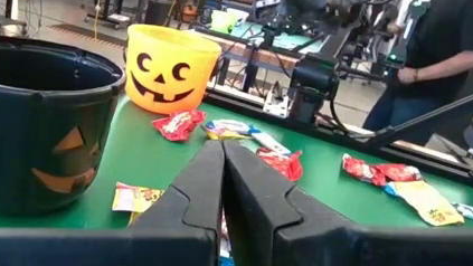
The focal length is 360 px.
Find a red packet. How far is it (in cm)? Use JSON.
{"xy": [174, 125], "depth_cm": 57.8}
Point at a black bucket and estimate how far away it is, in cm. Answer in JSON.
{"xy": [26, 92], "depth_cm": 26.6}
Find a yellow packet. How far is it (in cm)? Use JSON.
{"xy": [421, 196], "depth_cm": 56.0}
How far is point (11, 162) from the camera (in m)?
0.29
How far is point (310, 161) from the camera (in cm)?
61.3
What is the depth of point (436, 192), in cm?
57.6
